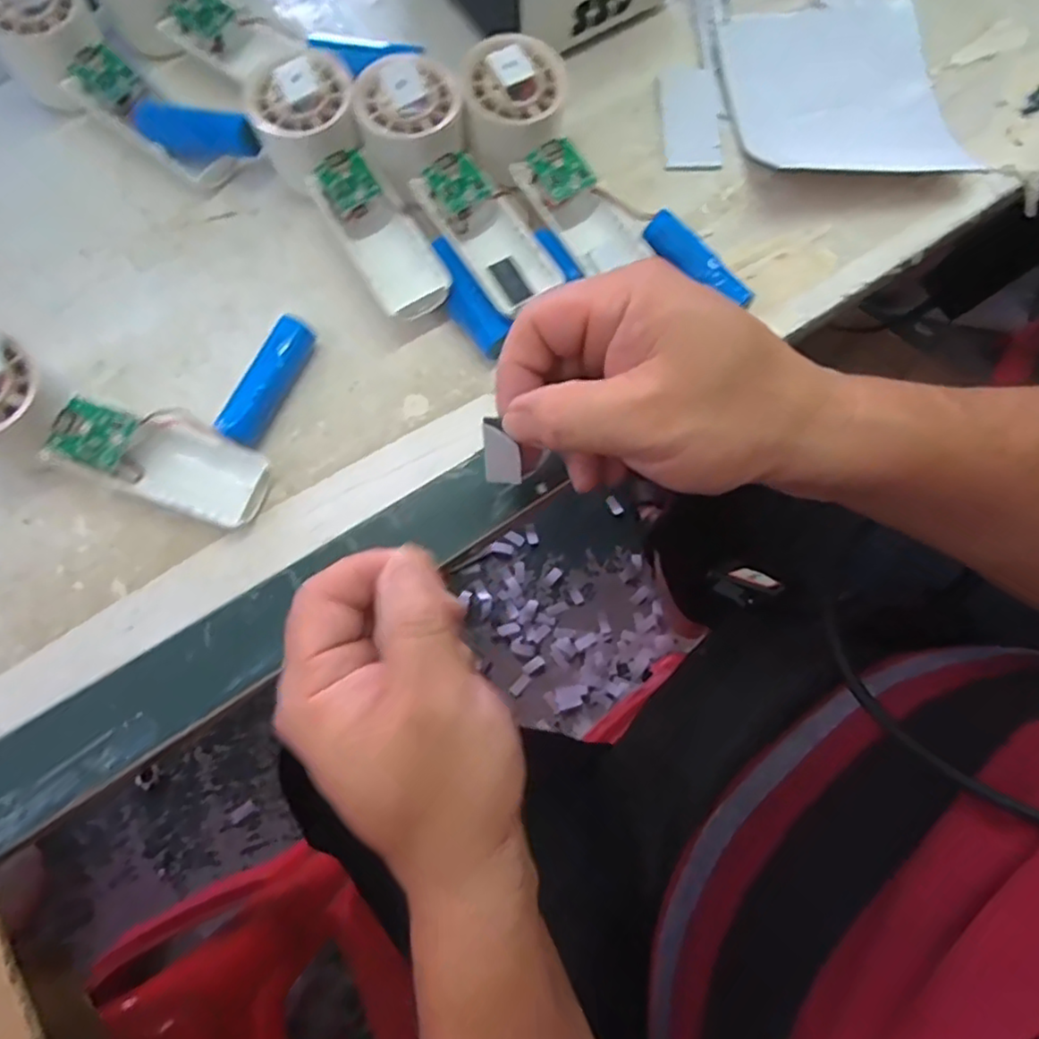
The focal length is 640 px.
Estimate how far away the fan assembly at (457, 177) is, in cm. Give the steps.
Edge pixels: (375, 61), (514, 316)
True size ≈ 15.9 cm
Apparent size = √((514 − 375)² + (316 − 61)²) = 290 px
Distance = focal length × true size ÷ apparent size = 640 × 15.9 ÷ 290 = 35.1 cm
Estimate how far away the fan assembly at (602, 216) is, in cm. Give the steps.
Edge pixels: (519, 34), (741, 306)
True size ≈ 19.3 cm
Apparent size = √((741 − 519)² + (306 − 34)²) = 351 px
Distance = focal length × true size ÷ apparent size = 640 × 19.3 ÷ 351 = 35.2 cm
